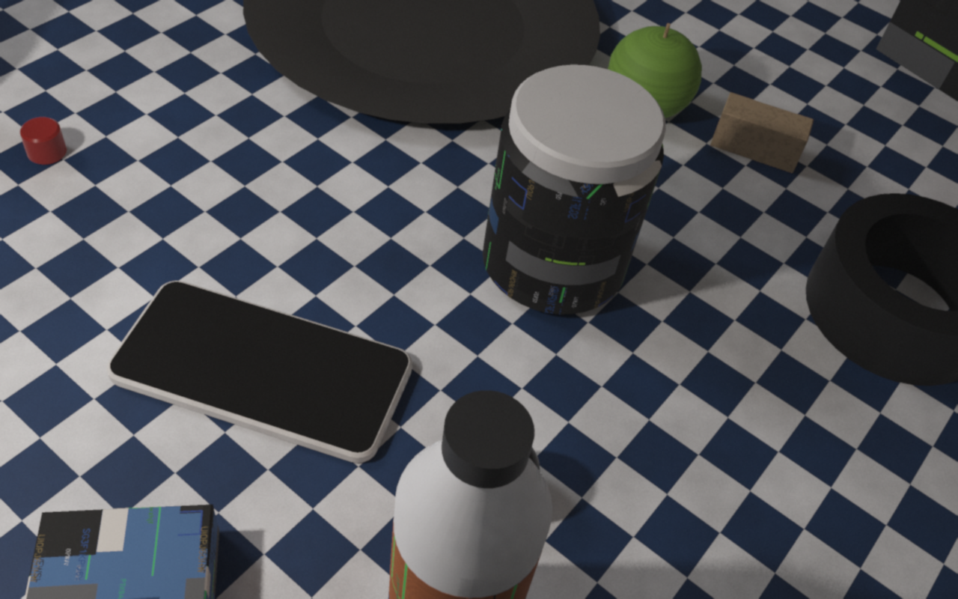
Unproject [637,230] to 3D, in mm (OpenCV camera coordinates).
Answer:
(88, -39, 536)

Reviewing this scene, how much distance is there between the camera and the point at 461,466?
31.0cm

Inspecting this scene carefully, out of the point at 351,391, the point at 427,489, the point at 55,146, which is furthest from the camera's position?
the point at 55,146

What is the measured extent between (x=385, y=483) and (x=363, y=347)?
0.081 m

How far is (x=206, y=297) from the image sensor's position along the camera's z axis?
54.2 cm

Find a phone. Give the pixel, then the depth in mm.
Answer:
(263, 370), 515 mm

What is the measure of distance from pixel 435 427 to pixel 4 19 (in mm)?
456

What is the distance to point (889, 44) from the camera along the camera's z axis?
0.769 meters

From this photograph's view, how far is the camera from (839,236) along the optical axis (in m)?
0.568

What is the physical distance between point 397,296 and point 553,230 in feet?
0.360

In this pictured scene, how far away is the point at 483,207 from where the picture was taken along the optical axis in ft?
2.038

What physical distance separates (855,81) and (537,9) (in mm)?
255

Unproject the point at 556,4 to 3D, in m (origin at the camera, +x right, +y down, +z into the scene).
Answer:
(0.061, -0.232, 0.756)

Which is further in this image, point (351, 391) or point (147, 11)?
point (147, 11)

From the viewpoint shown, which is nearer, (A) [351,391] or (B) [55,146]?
(A) [351,391]

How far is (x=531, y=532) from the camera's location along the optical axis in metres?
0.340

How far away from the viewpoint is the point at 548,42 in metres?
0.725

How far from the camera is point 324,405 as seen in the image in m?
0.505
